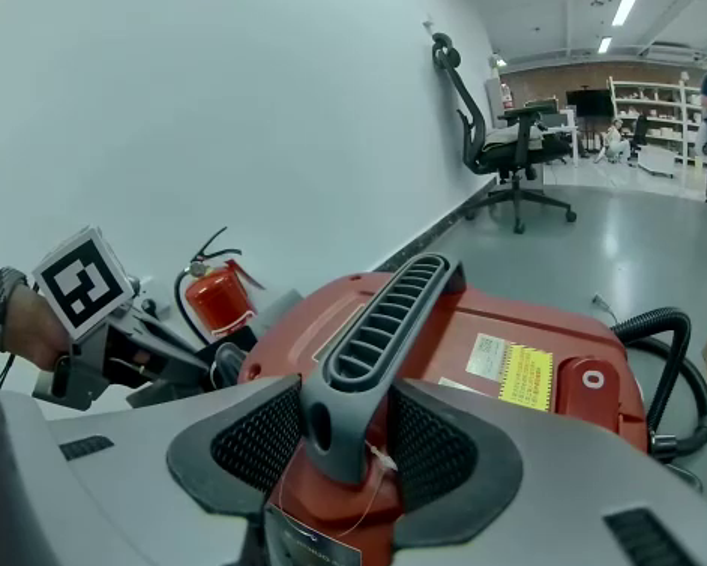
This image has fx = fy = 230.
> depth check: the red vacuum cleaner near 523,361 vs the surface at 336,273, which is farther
My answer is the surface at 336,273.
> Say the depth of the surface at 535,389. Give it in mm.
Around 92 millimeters.
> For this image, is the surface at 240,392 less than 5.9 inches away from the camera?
yes
